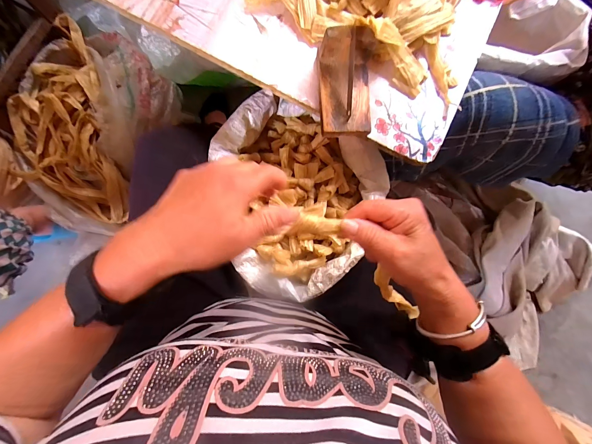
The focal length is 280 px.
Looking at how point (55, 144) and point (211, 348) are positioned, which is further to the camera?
point (55, 144)

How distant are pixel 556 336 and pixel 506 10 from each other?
895 mm

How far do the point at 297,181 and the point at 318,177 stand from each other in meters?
0.03

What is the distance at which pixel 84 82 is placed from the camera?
2.011 feet

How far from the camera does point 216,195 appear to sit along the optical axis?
0.707ft

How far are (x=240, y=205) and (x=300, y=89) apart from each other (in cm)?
21.7

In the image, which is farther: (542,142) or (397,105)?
(542,142)

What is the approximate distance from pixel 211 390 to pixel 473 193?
33.07 inches

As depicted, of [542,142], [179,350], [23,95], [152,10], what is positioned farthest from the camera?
[23,95]

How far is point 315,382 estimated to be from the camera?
0.19 meters

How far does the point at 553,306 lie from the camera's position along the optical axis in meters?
0.83

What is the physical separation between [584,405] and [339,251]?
983 mm

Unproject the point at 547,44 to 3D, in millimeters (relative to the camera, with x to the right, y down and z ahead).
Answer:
(489, -345, 544)

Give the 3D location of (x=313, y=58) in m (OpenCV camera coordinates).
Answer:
(0.023, -0.213, 0.365)

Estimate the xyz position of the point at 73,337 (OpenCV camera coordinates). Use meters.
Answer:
(-0.168, 0.087, 0.211)

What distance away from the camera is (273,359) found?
20.6 cm

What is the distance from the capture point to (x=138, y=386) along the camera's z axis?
17.5cm

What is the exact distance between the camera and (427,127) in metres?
0.37

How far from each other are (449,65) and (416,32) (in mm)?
71

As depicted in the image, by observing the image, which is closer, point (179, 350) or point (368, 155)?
point (179, 350)

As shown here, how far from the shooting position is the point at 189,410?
6.40 inches

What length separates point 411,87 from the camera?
1.204ft

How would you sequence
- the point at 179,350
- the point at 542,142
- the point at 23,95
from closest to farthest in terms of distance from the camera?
the point at 179,350
the point at 542,142
the point at 23,95
